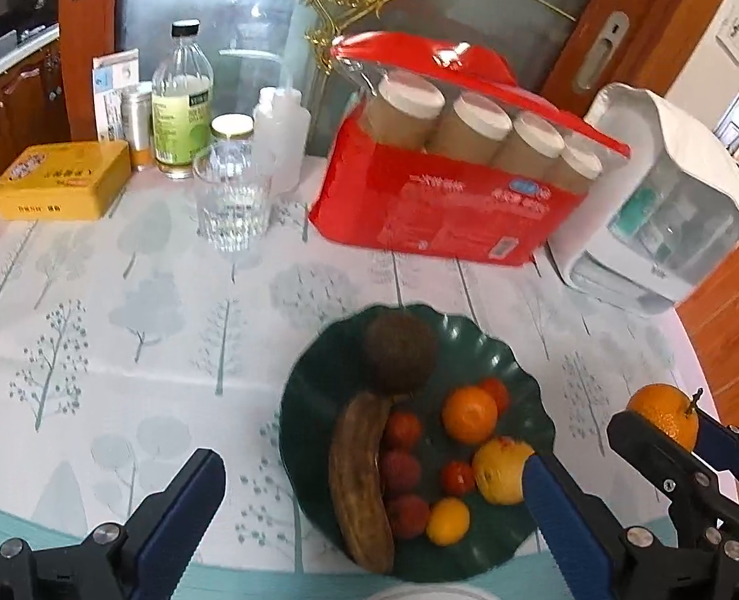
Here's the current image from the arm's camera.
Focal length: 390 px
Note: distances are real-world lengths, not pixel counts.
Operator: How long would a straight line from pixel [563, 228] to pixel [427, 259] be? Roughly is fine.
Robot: 21 centimetres
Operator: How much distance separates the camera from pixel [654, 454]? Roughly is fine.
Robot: 11 centimetres
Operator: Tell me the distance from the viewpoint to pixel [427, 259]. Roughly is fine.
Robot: 45 centimetres
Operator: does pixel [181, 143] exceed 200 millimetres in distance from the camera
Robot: yes
